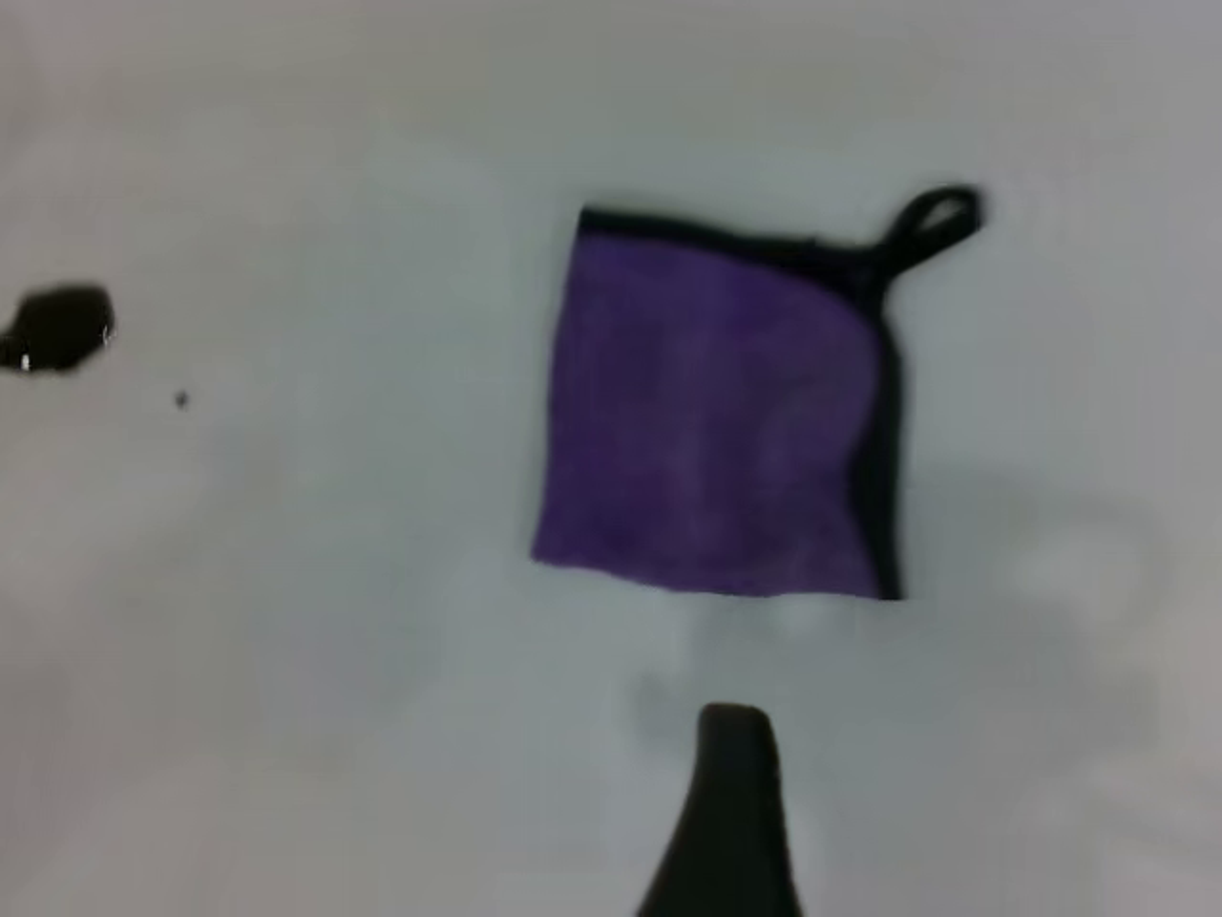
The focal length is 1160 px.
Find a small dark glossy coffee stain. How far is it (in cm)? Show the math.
Position in the image: (62, 325)
Endpoints: (57, 287), (57, 371)
Size in the image = 371 - 287 = 84 px
Real size ≈ 2.9 cm
Depth = focal length * real size / size in the image = 1160 * 2.9 / 84 = 40.0 cm
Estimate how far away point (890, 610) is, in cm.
37.0
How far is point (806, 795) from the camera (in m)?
0.37
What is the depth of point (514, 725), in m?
0.38
